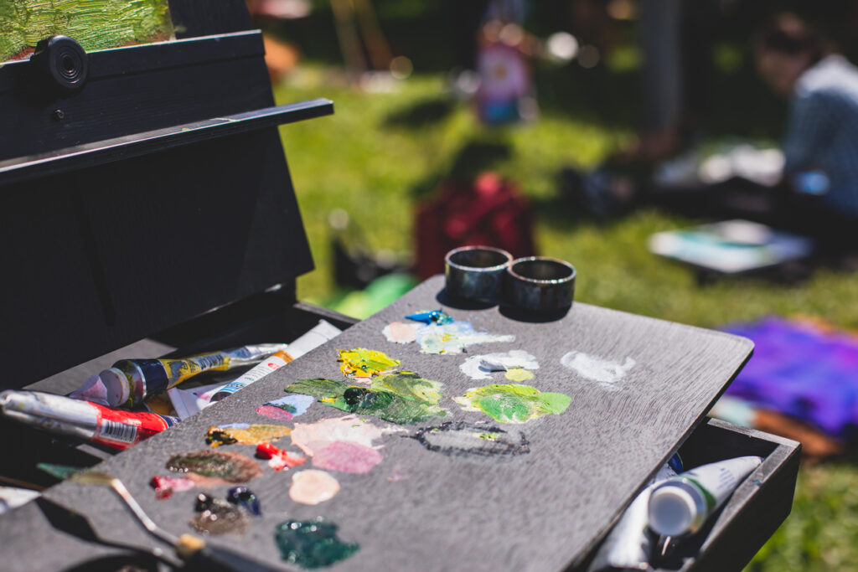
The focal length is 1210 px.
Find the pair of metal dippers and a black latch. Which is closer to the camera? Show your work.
Pair of metal dippers: at (509, 279), depth ≈ 72.2 cm
Black latch: at (60, 64), depth ≈ 62.7 cm
Comparison: 62.7 < 72.2
Closer: black latch
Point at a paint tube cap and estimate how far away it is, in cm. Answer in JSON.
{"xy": [674, 510], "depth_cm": 56.7}
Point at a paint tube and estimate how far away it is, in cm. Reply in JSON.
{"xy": [163, 373], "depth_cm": 66.3}
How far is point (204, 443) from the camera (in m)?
0.591
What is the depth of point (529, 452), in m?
0.588
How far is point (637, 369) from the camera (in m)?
0.658
